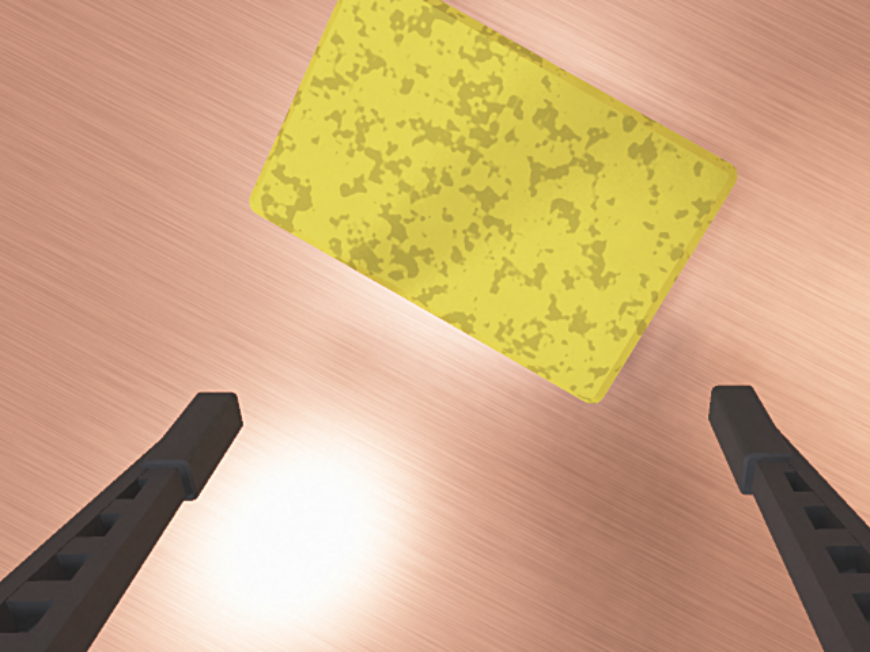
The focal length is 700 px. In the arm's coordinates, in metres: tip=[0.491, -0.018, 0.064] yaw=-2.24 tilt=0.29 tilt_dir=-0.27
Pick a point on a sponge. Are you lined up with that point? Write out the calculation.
Sponge: pixel (488, 188)
Going straight down, the gripper lands at: (504, 356)
Error right in the image ≈ 0.002 m
Error up in the image ≈ 0.042 m
Image right, in the arm's axes = (cos(yaw), sin(yaw)) = (cos(-2.24), sin(-2.24)) = (-0.620, -0.784)
Image up, in the arm's axes = (-sin(yaw), cos(yaw)) = (0.784, -0.620)
Move = error right × image right + error up × image up = 0.002 × (-0.620, -0.784) + 0.042 × (0.784, -0.620) = (0.032, -0.028) m
Target = tip + move = (0.491, -0.018) + (0.032, -0.028) = (0.523, -0.046) m
Length of the move = √(0.032² + (-0.028)²) = 0.043 m
Lined up (within 0.02 m)? 0.043 ≥ 0.02, so no
